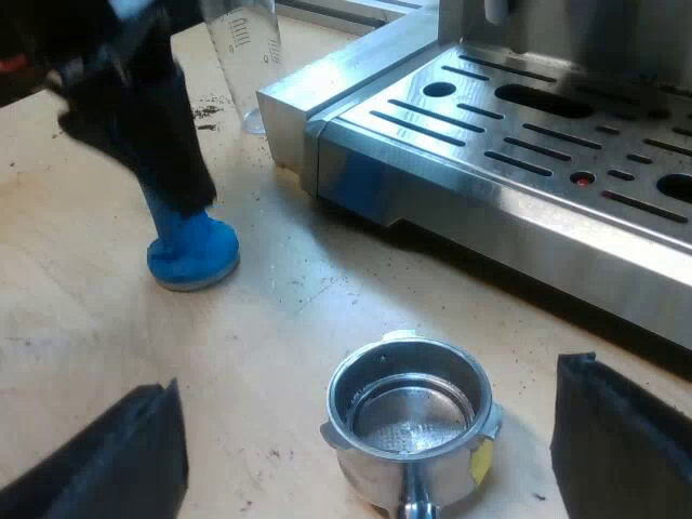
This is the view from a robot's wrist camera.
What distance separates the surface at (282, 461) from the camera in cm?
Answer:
Maybe 27.0 cm.
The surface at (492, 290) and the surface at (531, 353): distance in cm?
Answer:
About 4.4 cm.
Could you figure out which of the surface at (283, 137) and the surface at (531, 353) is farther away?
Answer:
I'd go with the surface at (283, 137).
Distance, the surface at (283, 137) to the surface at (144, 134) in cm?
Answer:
About 15.8 cm.
